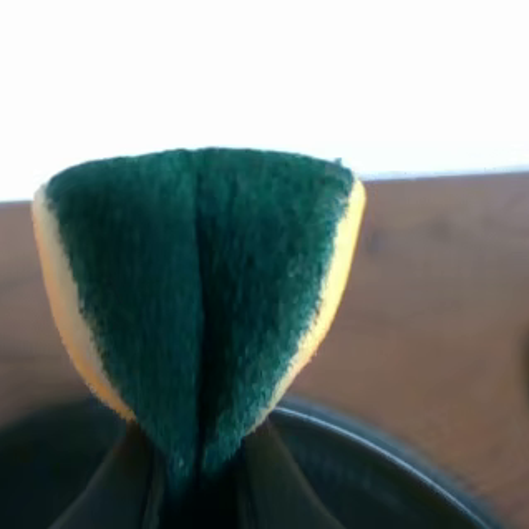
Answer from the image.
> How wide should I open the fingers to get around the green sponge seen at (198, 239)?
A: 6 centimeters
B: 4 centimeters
B
